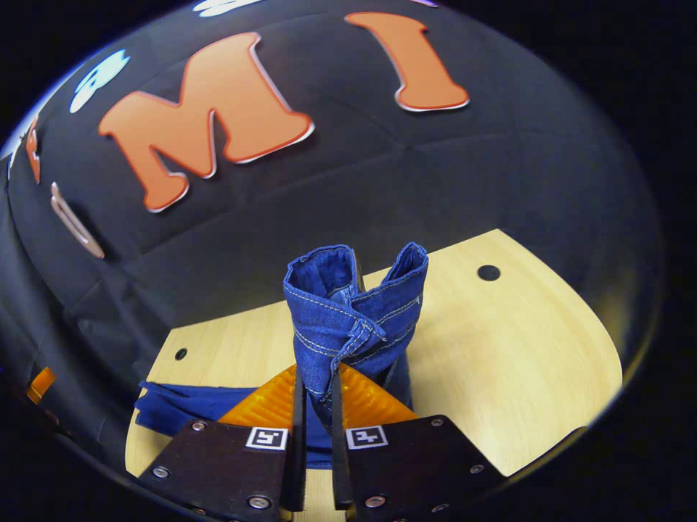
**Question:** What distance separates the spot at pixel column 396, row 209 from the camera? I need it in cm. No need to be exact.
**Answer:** 45

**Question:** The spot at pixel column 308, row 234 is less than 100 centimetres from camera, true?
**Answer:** Yes

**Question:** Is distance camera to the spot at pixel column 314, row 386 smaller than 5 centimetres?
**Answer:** No

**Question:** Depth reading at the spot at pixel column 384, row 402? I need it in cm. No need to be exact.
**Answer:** 9

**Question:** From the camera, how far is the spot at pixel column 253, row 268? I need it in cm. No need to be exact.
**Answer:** 48

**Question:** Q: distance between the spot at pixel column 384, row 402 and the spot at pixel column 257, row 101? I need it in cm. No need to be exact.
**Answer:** 42

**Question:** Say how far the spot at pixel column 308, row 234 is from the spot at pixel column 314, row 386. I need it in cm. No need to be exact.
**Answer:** 37

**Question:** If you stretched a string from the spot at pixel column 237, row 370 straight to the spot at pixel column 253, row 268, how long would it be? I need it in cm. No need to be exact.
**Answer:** 27

